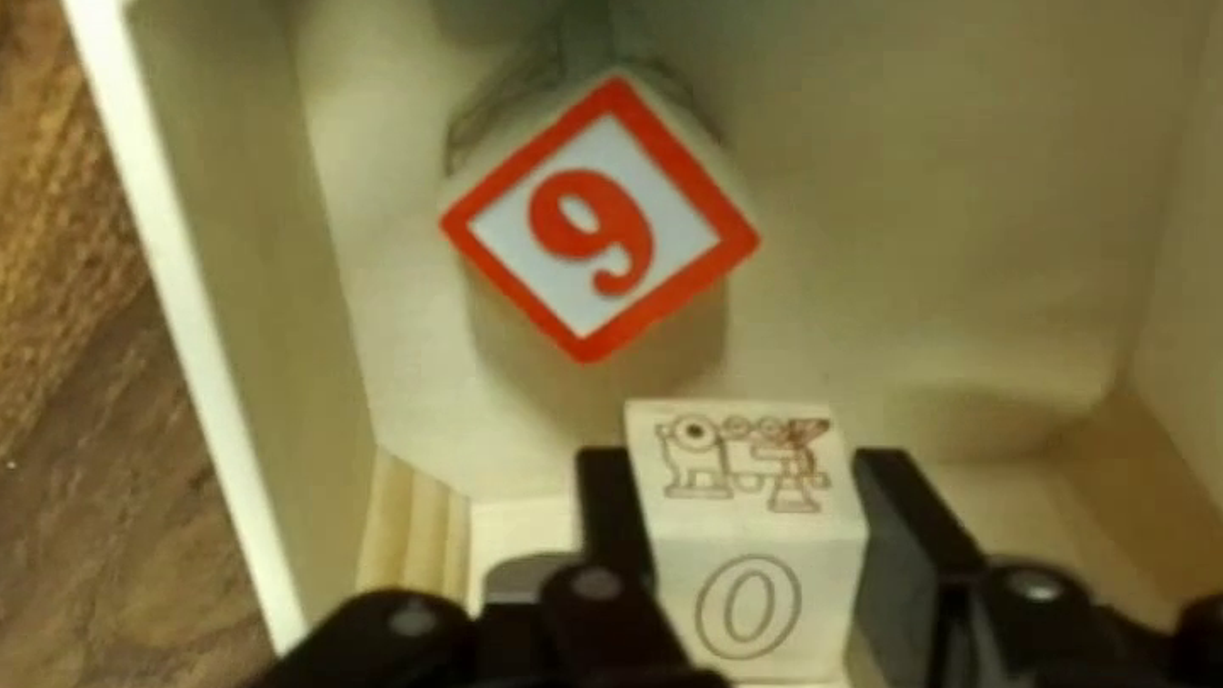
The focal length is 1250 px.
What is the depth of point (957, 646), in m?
0.131
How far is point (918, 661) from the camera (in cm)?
13.9
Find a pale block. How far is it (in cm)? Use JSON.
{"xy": [741, 464], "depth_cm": 16.4}
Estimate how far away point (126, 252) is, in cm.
19.3
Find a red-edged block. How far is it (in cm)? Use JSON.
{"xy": [605, 231], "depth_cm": 15.7}
